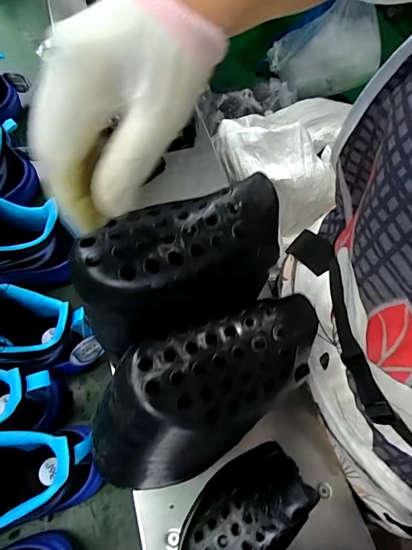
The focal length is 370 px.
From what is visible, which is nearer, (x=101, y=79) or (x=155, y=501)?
(x=101, y=79)

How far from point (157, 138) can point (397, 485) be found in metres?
0.321

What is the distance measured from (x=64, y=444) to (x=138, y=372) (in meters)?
0.177

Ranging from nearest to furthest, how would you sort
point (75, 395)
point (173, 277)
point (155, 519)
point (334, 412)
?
point (173, 277)
point (334, 412)
point (155, 519)
point (75, 395)

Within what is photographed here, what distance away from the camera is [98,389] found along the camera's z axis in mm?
485

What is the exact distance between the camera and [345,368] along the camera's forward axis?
310mm

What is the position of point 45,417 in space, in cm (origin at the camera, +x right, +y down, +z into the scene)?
(-18.5, 16.5, 42.9)

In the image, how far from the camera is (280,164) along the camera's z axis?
75.5 cm

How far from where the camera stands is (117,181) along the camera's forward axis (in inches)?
7.03

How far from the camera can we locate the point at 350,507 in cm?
46.7

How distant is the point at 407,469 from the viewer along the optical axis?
29.5 centimetres

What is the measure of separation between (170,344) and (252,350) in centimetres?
5.7

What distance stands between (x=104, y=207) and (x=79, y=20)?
8.8 cm

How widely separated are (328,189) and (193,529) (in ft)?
2.132

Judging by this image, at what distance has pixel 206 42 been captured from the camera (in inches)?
7.32

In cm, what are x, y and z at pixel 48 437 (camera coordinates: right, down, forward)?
(-15.6, 16.0, 36.7)

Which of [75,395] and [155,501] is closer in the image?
[155,501]

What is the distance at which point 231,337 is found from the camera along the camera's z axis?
0.865 ft

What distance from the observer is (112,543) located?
41.5cm

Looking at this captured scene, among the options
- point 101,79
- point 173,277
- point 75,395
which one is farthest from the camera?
point 75,395

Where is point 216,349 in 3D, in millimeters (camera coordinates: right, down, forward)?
(7, 52, 258)

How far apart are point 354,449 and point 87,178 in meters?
0.304
